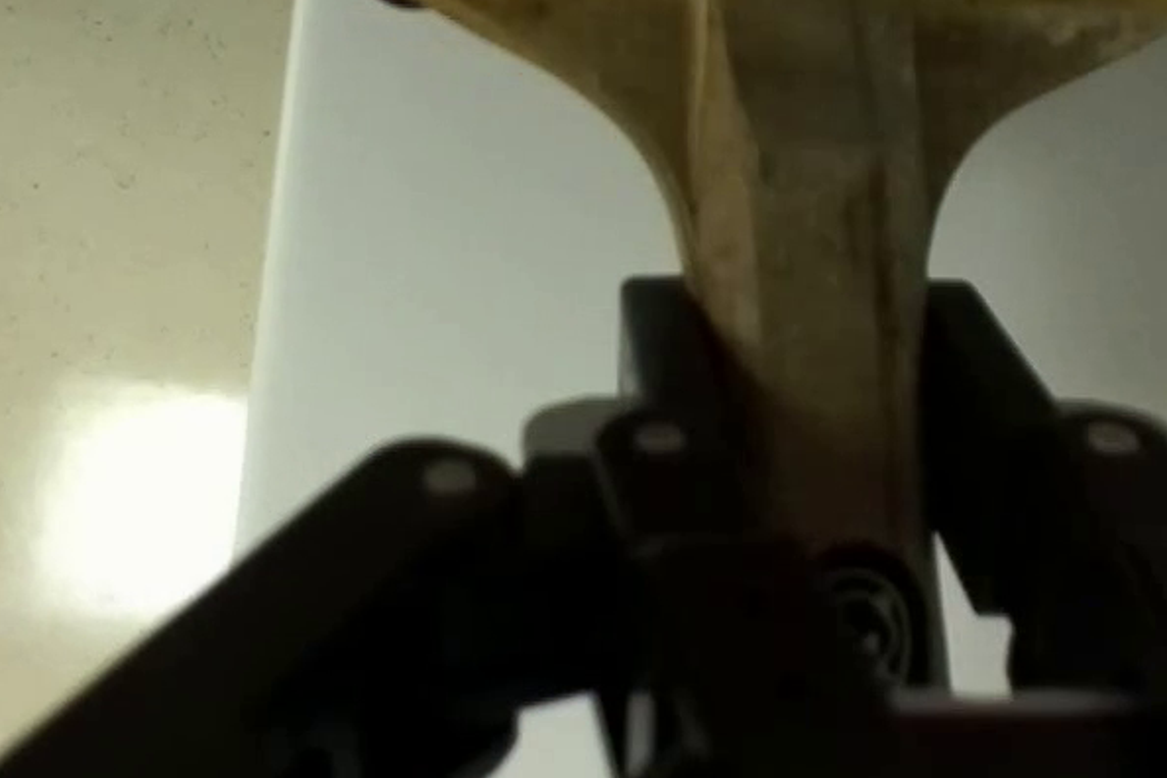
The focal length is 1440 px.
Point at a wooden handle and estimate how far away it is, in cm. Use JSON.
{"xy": [814, 197], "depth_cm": 14.2}
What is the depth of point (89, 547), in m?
1.183
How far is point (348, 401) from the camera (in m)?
0.229
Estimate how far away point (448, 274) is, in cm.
22.8
